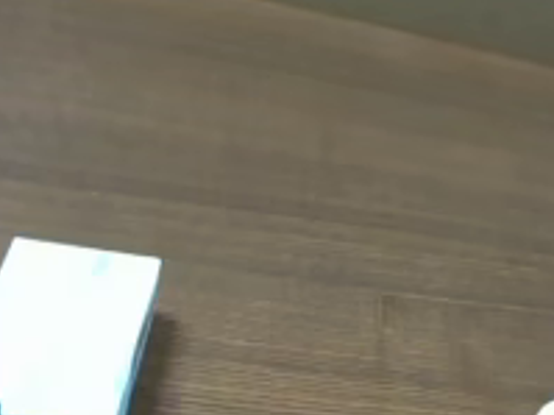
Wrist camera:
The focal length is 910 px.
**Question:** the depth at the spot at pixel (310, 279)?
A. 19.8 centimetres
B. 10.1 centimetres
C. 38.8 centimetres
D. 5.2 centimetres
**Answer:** C.

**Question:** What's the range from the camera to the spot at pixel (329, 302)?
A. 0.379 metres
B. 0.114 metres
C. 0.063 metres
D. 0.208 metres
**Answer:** A.

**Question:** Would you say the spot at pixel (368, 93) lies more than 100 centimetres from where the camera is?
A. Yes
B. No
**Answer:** B.

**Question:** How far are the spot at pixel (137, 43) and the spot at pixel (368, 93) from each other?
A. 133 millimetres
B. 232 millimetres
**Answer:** A.

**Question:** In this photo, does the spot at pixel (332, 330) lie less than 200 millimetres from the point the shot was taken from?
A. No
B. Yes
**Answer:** A.

